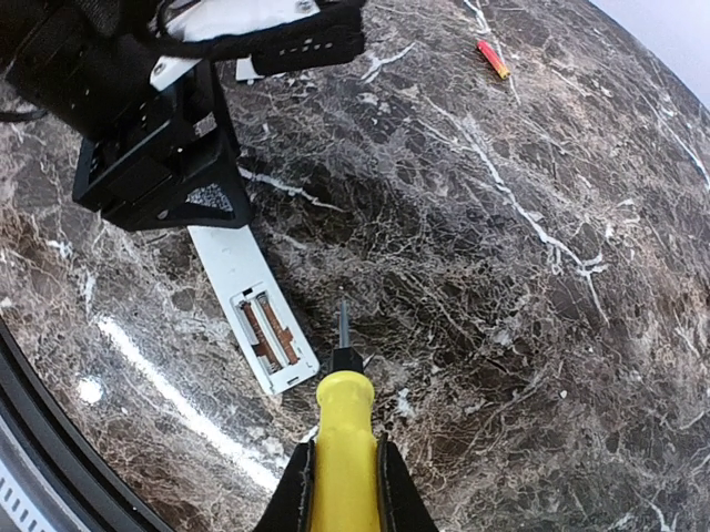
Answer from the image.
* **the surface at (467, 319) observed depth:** 0.239 metres.
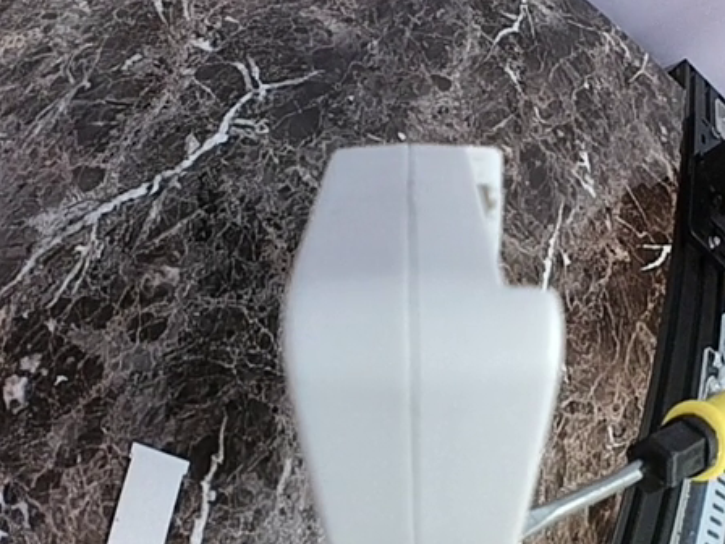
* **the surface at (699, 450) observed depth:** 0.098 metres.
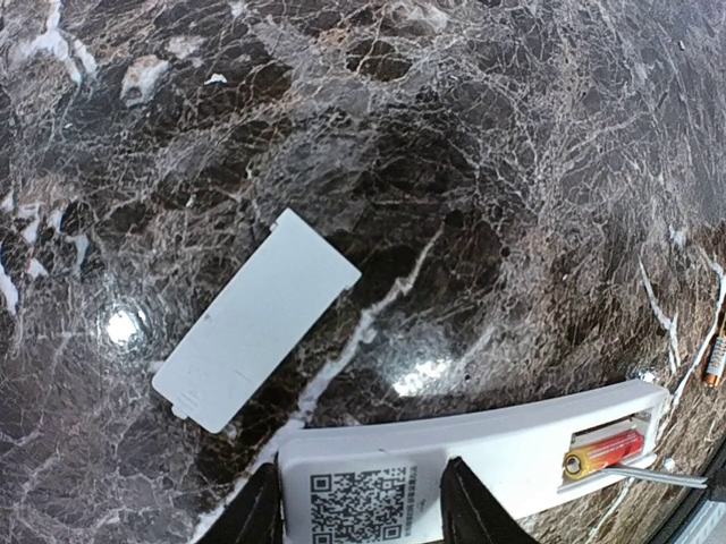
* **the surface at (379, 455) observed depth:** 0.089 metres.
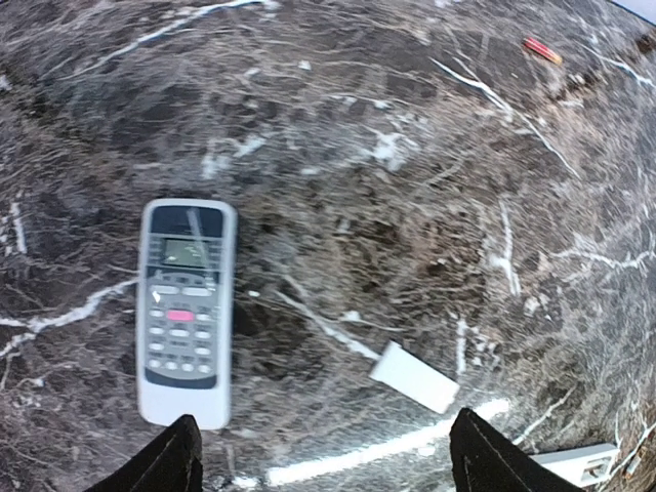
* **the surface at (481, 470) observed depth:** 0.071 metres.
